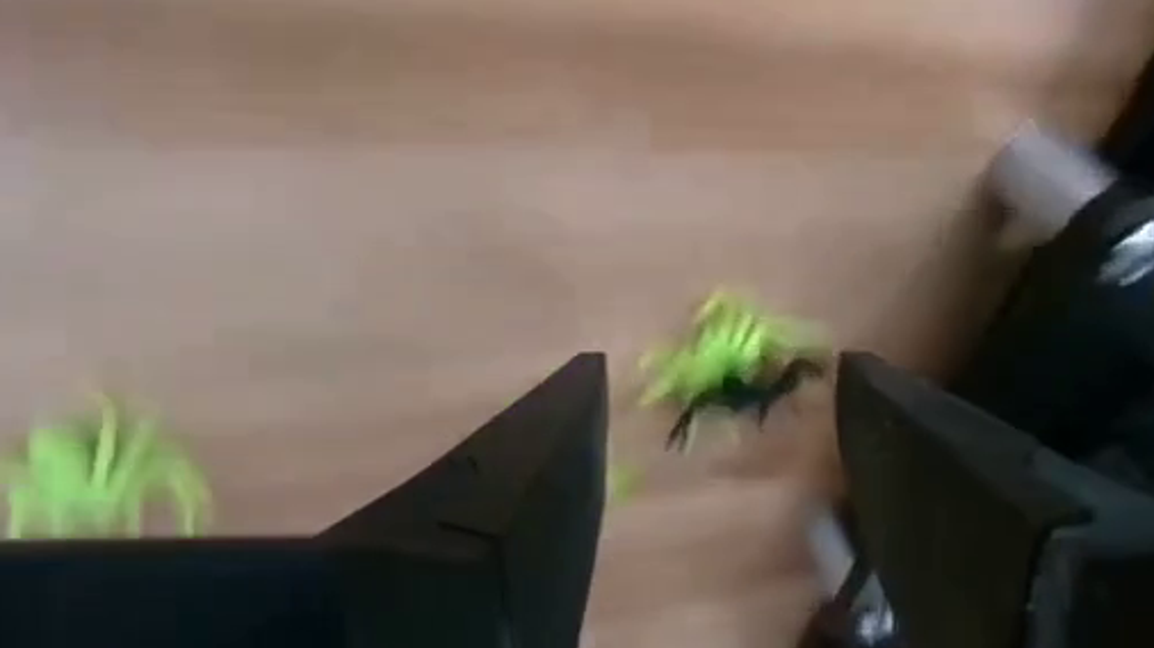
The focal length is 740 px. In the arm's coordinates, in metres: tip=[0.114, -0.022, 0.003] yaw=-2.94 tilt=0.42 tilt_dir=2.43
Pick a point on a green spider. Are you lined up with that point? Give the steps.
Green spider: pixel (85, 482)
Spot straight below the gripper: (701, 304)
Error right in the image ≈ -0.092 m
Error up in the image ≈ -0.008 m
Image right, in the arm's axes = (cos(yaw), sin(yaw)) = (cos(-2.94), sin(-2.94)) = (-0.980, -0.200)
Image up, in the arm's axes = (-sin(yaw), cos(yaw)) = (0.200, -0.980)
Move = error right × image right + error up × image up = -0.092 × (-0.980, -0.200) + (-0.008) × (0.200, -0.980) = (0.089, 0.026) m
Goal = tip + move = (0.114, -0.022) + (0.089, 0.026) = (0.203, 0.004) m
Distance to move = √(0.089² + 0.026²) = 0.093 m
Lined up (within 0.02 m)? 0.093 ≥ 0.02, so no
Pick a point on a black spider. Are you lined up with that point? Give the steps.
Black spider: pixel (744, 395)
Spot straight below the gripper: (701, 304)
Error right in the image ≈ 0.009 m
Error up in the image ≈ -0.024 m
Image right, in the arm's axes = (cos(yaw), sin(yaw)) = (cos(-2.94), sin(-2.94)) = (-0.980, -0.200)
Image up, in the arm's axes = (-sin(yaw), cos(yaw)) = (0.200, -0.980)
Move = error right × image right + error up × image up = 0.009 × (-0.980, -0.200) + (-0.024) × (0.200, -0.980) = (-0.014, 0.022) m
Goal = tip + move = (0.114, -0.022) + (-0.014, 0.022) = (0.100, 0.000) m
Distance to move = √((-0.014)² + 0.022²) = 0.026 m
Lined up (within 0.02 m)? 0.026 ≥ 0.02, so no
